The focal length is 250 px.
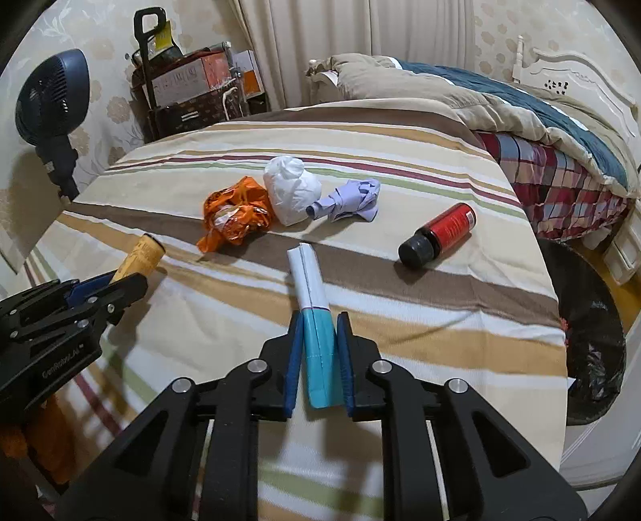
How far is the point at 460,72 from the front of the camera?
42.88 inches

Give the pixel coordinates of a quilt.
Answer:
[502, 100]

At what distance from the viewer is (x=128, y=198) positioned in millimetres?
266

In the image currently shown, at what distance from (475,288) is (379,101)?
0.31m

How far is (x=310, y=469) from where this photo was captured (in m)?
0.08

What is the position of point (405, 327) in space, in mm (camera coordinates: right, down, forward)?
(46, 37, 127)

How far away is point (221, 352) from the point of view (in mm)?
125

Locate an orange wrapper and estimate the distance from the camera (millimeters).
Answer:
(237, 218), 161 millimeters

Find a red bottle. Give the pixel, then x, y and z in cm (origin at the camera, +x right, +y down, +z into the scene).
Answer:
(439, 234), at (7.6, -1.6, 14.5)

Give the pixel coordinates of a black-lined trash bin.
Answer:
(594, 341)

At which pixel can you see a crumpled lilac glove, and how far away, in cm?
(353, 200), 17.7 cm

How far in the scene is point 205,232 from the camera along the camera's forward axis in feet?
0.64

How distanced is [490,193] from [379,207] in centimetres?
12.5

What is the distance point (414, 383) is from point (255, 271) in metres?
0.12

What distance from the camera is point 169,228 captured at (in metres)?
0.20

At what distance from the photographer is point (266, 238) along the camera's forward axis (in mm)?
182

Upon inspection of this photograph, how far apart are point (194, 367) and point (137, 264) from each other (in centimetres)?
8.0

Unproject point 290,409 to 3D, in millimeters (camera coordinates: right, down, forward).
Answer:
(-9, 46, 66)

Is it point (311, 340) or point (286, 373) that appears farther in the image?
point (311, 340)

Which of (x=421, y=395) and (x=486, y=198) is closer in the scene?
(x=421, y=395)

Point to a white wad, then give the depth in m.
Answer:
(291,190), 0.171 m

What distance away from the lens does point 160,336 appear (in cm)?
13.2

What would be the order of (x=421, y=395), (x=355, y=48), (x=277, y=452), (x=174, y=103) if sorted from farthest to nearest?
1. (x=355, y=48)
2. (x=174, y=103)
3. (x=277, y=452)
4. (x=421, y=395)
